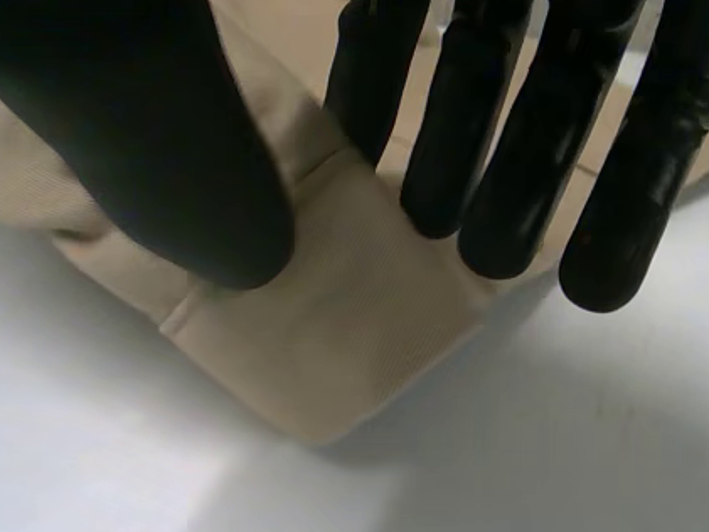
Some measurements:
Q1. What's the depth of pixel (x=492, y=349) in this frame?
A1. About 18.7 cm.

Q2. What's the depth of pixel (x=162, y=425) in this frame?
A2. About 16.0 cm.

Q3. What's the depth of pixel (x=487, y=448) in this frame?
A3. About 15.2 cm.

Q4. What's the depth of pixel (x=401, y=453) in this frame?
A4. About 15.0 cm.

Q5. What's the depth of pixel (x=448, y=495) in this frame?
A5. About 14.0 cm.

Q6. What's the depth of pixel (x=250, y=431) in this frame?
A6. About 15.6 cm.

